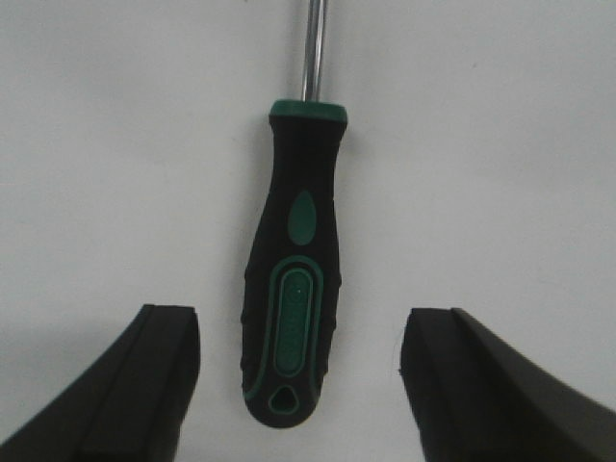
Estimate the distance from the camera to pixel (42, 206). (Unit: m) No need to be exact. Digits only.
0.17
Please report the distance between the lens and pixel (256, 268). (Unit: m) No need to be exact. Digits only.
0.16
Report the point-to-point distance between pixel (311, 37) and pixel (218, 180). (Unit: m) No need to be exact. Digits only.
0.06
Taking depth into account, what's the distance between pixel (382, 214) and pixel (499, 411) in m? No need to be exact. Digits only.
0.11
Nearer to camera: pixel (499, 411), or pixel (218, 180)?
pixel (499, 411)
Say the depth of pixel (551, 275). (Unit: m) No need to be exact. Digits only.
0.19
